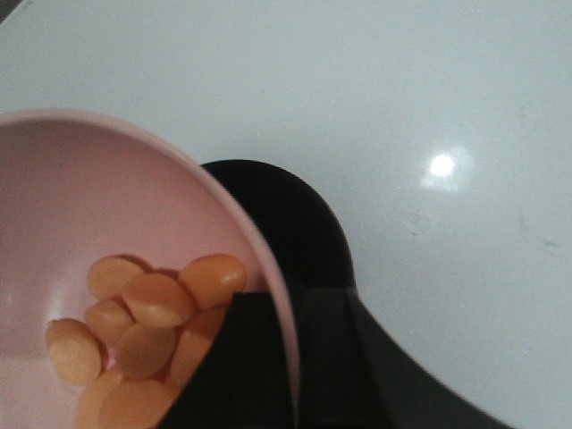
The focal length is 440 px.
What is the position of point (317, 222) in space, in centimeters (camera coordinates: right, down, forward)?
(1.7, 1.0, 25.9)

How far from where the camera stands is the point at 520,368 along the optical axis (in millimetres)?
276

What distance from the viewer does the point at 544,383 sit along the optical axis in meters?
0.27

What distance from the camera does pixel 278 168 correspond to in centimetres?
27.9

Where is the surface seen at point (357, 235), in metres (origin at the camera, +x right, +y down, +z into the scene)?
(0.053, 0.024, 0.339)

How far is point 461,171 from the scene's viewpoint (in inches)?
13.25

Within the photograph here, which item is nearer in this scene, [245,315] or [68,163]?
[245,315]

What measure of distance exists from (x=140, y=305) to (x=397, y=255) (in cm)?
21.7

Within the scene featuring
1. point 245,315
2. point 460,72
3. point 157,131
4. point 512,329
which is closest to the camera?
point 245,315

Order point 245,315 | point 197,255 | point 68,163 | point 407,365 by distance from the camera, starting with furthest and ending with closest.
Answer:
point 197,255, point 68,163, point 245,315, point 407,365

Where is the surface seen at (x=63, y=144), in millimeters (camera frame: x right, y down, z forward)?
(-62, -17, 121)

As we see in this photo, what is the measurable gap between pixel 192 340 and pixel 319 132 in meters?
0.27

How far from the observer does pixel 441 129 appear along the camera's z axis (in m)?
0.35

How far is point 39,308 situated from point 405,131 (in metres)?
0.29

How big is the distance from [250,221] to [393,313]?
12.3cm

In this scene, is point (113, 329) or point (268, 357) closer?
point (268, 357)

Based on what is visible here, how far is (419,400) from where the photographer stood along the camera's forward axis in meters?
0.07

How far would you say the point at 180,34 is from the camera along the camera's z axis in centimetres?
48.3

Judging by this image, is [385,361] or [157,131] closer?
[385,361]

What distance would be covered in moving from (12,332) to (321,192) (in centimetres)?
24.8

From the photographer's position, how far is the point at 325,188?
0.36 metres

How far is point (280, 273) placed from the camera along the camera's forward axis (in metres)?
0.12

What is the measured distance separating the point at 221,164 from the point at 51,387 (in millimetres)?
168
